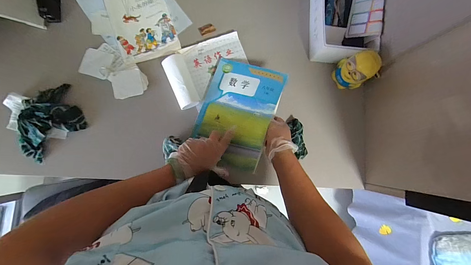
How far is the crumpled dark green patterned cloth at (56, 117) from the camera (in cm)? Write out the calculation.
Edge pixels: (18, 141), (83, 112)
Real size ~ 16.2 cm
Size in the image = sqrt((83 - 18)**2 + (141 - 112)**2) = 71 px
Focal length ~ 220 px
Depth = focal length * real size / size in the image = 220 * 16.2 / 71 = 50.2 cm
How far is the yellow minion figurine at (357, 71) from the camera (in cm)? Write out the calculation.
Edge pixels: (333, 81), (381, 57)
Real size ~ 13.6 cm
Size in the image = sqrt((381 - 333)**2 + (81 - 57)**2) = 54 px
Depth = focal length * real size / size in the image = 220 * 13.6 / 54 = 55.4 cm
